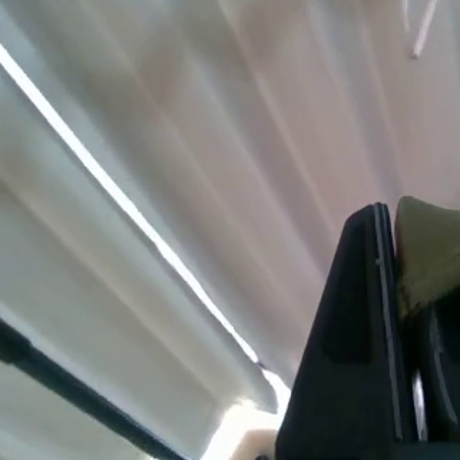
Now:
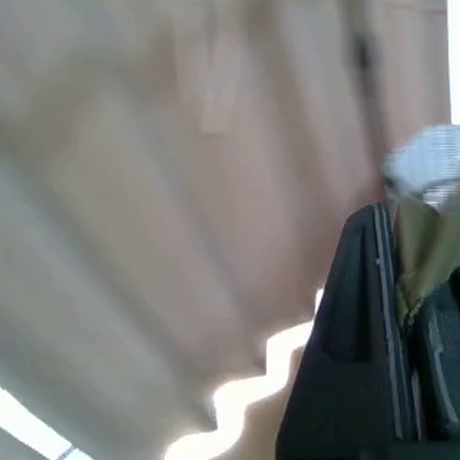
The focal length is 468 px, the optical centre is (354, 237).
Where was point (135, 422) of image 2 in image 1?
[297, 324]
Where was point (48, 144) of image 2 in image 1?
[257, 57]
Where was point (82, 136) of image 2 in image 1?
[287, 52]
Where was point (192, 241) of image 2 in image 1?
[372, 168]
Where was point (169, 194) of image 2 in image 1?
[358, 117]
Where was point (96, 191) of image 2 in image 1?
[293, 107]
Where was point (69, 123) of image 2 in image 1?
[277, 38]
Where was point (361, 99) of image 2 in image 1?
out of view
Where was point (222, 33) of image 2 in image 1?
out of view
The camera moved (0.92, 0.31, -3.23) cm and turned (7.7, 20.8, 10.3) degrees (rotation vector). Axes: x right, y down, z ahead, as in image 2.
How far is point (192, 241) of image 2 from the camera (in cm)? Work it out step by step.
Same point in image 1: (372, 168)
Lens distortion: small
Without the rotation = (372, 168) rotated by (-7.7, -20.8, -10.3) degrees = (190, 243)
Disparity in x = 190 - 192 = -2 px, too small to triangulate
Depth by eye ≈ 82.9 cm
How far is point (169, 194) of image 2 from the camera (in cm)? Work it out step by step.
Same point in image 1: (358, 117)
Lens distortion: small
Without the rotation = (358, 117) rotated by (-7.7, -20.8, -10.3) degrees = (166, 193)
Disparity in x = 166 - 169 = -3 px, too small to triangulate
Depth by eye ≈ 76.5 cm
